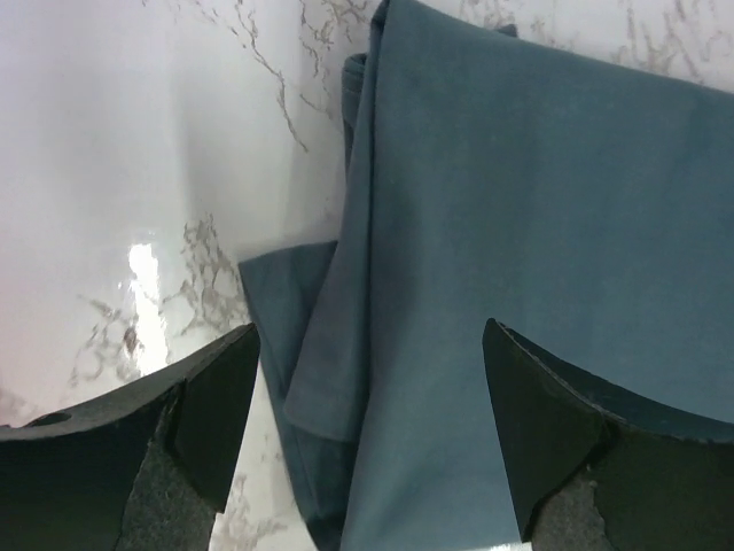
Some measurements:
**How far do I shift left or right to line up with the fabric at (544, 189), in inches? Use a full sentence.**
Relative to the jaws, the side-to-side position of the fabric at (544, 189) is 2.7 in right.

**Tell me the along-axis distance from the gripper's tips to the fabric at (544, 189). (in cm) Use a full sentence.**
Depth-wise, along the approach, the fabric at (544, 189) lies in front of the fingers by 5.9 cm.

